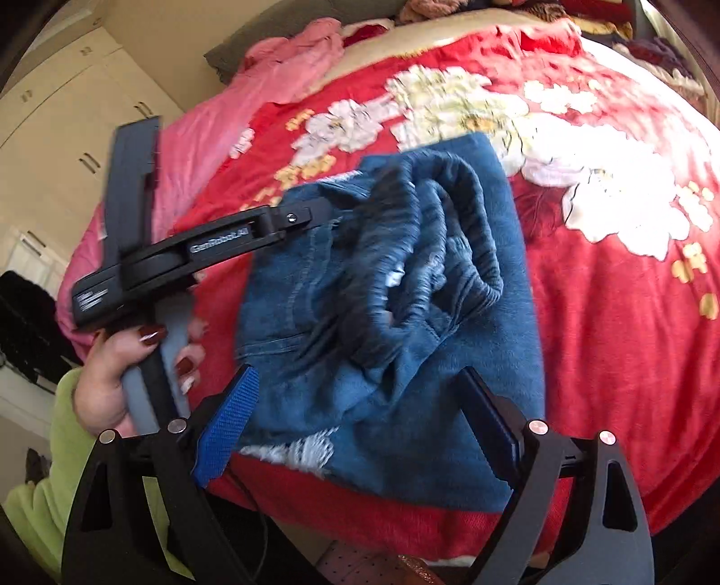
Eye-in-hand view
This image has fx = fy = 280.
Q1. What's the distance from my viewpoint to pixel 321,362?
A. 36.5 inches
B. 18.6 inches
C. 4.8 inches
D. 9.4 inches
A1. C

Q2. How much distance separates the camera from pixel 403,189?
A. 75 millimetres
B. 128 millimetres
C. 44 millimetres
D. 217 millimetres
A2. B

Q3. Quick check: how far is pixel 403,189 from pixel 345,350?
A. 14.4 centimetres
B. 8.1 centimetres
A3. B

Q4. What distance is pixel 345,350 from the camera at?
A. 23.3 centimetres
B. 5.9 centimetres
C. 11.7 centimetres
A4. C

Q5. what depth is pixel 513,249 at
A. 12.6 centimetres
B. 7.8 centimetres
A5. A

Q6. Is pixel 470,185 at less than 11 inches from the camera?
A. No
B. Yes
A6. B

